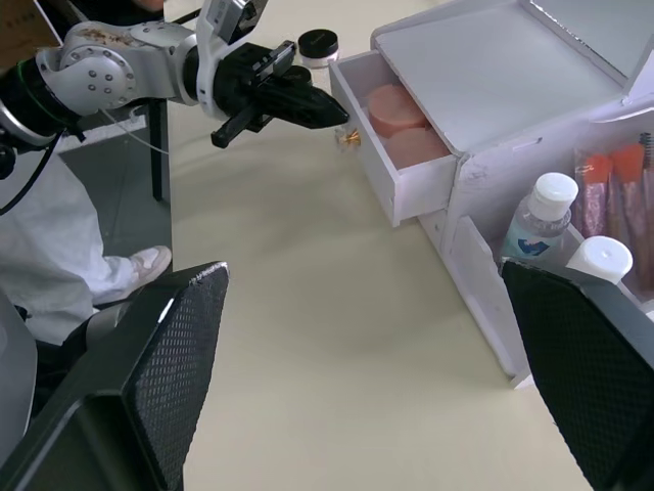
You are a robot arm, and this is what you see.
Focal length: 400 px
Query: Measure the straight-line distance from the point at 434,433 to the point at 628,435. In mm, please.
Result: It's about 243mm.
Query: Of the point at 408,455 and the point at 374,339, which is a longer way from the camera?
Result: The point at 374,339 is the farther one.
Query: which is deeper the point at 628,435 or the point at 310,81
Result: It's the point at 310,81.
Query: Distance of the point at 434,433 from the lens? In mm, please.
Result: It's roughly 279mm from the lens.
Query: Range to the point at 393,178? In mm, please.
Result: The point at 393,178 sits about 279mm away.
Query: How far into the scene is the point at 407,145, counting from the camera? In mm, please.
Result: I'd estimate 314mm.
